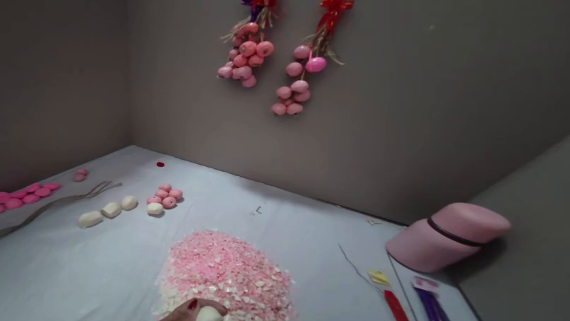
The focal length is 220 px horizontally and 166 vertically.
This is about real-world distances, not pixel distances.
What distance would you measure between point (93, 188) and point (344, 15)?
59.4 cm

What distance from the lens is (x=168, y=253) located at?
30.2 centimetres

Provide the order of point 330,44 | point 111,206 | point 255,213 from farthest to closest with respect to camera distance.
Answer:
point 255,213 > point 330,44 > point 111,206

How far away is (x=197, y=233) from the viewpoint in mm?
354

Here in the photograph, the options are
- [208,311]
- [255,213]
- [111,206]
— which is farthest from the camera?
[255,213]

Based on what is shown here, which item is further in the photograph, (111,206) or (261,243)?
(261,243)

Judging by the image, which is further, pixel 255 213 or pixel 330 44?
pixel 255 213

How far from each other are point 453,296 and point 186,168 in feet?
1.890

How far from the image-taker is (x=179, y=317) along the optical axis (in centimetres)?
18.6

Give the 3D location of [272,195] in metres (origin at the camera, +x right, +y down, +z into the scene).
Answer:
(-0.032, 0.115, 0.570)

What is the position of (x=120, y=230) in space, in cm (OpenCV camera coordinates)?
(-26.6, 16.0, 29.9)

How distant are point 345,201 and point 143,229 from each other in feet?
1.537

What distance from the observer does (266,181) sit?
1.987 feet

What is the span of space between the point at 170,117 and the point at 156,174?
0.737ft

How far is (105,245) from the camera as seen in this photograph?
267 mm

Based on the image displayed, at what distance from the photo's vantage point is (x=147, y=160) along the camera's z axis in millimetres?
519

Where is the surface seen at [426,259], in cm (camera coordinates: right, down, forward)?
(22.1, 22.2, 48.0)

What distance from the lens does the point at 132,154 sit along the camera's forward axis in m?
0.527

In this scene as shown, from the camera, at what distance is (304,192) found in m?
0.615

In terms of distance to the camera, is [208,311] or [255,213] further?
[255,213]

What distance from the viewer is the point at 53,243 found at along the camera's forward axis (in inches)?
9.07

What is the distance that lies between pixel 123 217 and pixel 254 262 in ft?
0.811

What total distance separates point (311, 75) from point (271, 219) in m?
0.386
